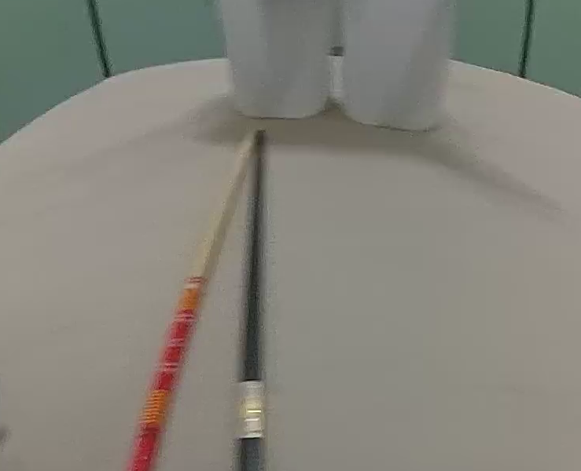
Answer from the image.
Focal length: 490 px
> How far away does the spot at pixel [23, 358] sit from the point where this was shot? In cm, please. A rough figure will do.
roughly 16 centimeters
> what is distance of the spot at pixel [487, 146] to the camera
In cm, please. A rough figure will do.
roughly 28 centimeters
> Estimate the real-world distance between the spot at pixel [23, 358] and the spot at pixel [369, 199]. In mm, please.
roughly 168 millimeters
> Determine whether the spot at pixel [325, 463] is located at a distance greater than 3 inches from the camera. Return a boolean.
true
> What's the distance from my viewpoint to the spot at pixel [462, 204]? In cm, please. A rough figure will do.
roughly 22 centimeters
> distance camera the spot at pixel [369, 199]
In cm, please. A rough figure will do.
roughly 23 centimeters
